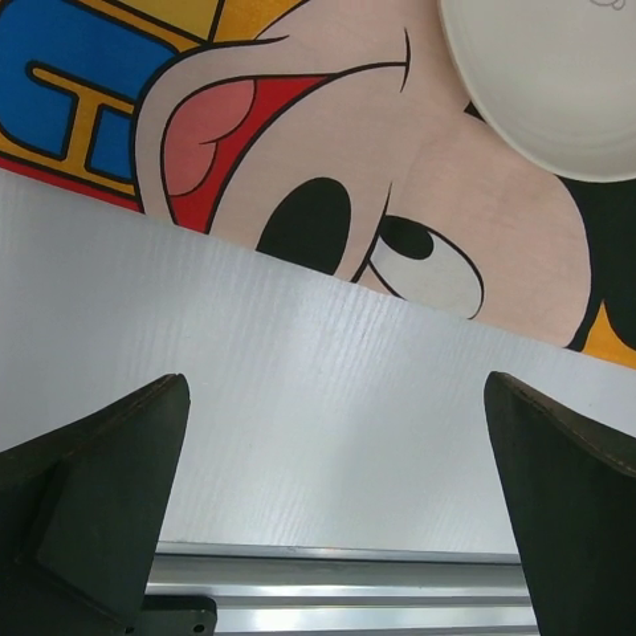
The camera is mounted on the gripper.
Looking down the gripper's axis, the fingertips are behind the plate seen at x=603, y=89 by 17.0 cm.
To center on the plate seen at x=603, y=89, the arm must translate right.
